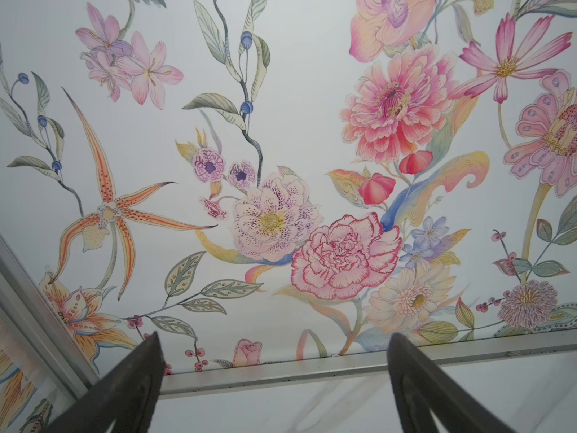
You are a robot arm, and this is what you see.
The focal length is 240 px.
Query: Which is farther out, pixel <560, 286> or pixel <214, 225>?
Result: Pixel <560, 286>
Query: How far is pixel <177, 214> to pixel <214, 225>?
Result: 47 millimeters
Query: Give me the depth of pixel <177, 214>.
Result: 300 millimeters
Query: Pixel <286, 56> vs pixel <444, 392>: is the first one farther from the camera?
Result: Yes
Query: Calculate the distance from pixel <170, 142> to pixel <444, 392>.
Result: 288 millimeters
